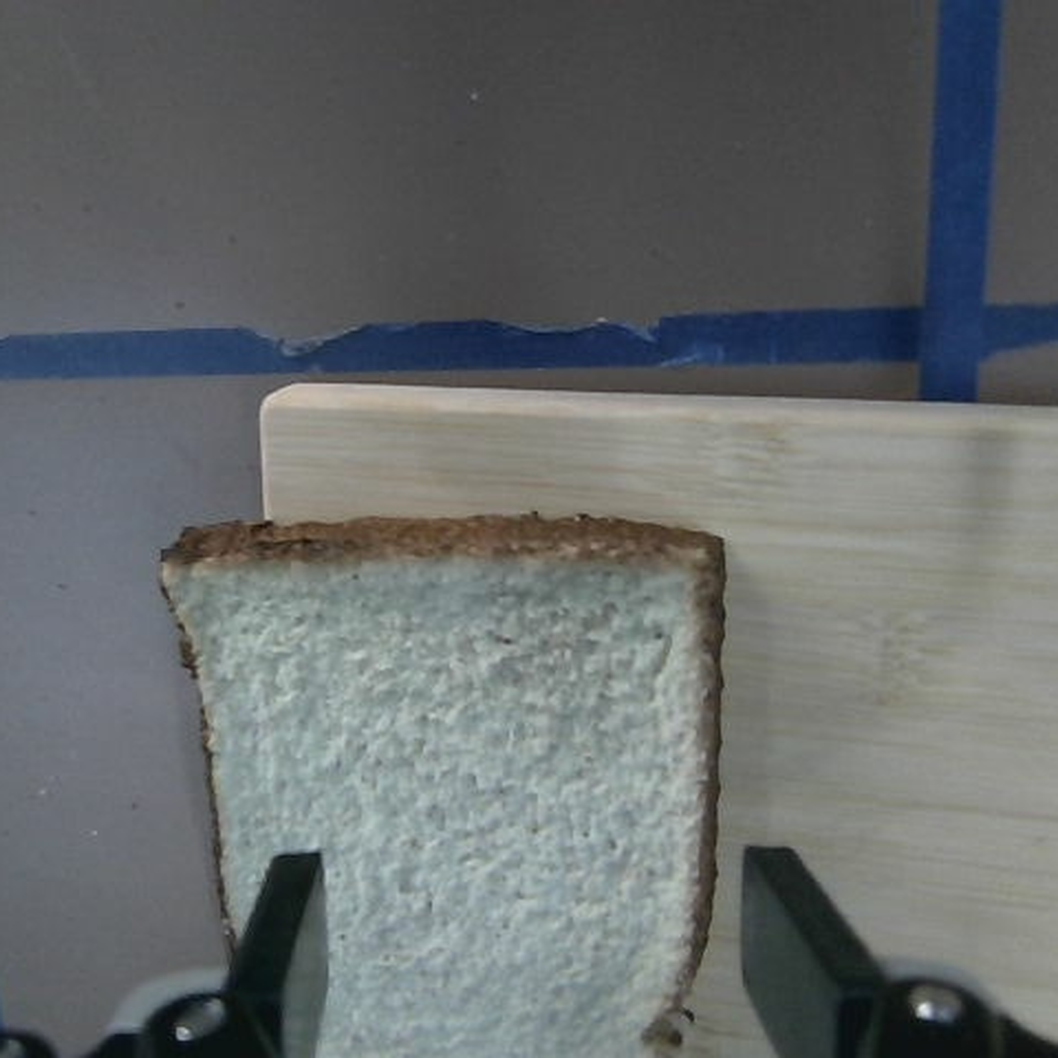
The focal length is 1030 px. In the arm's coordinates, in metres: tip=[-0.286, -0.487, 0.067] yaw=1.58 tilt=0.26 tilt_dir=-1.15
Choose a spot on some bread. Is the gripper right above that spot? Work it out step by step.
Bread: at (466, 706)
Spot straight below the gripper: (558, 804)
Gap right in the picture ≈ -0.017 m
Gap up in the picture ≈ 0.018 m
Picture right, in the arm's axes = (cos(yaw), sin(yaw)) = (cos(1.58), sin(1.58)) = (-0.009, 1.000)
Picture up, in the arm's axes = (-sin(yaw), cos(yaw)) = (-1.000, -0.009)
Move = gap right · picture right + gap up · picture up = -0.017 · (-0.009, 1.000) + 0.018 · (-1.000, -0.009) = (-0.018, -0.017) m
Goal = tip + move = (-0.286, -0.487) + (-0.018, -0.017) = (-0.304, -0.504) m
Length of the move = √((-0.018)² + (-0.017)²) = 0.025 m
Lined up (within 0.02 m)? 0.025 ≥ 0.02, so no
